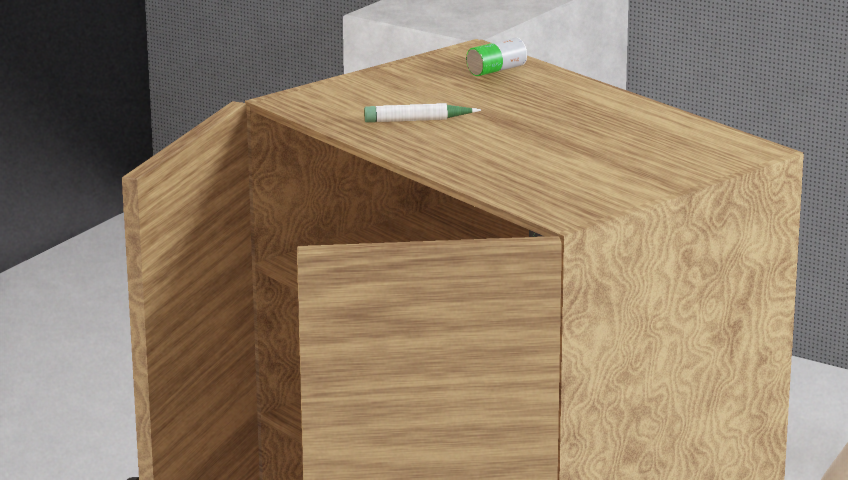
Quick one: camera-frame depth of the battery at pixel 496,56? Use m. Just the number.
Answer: 2.17
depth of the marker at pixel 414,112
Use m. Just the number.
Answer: 2.06
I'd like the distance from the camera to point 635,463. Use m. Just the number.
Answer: 1.96
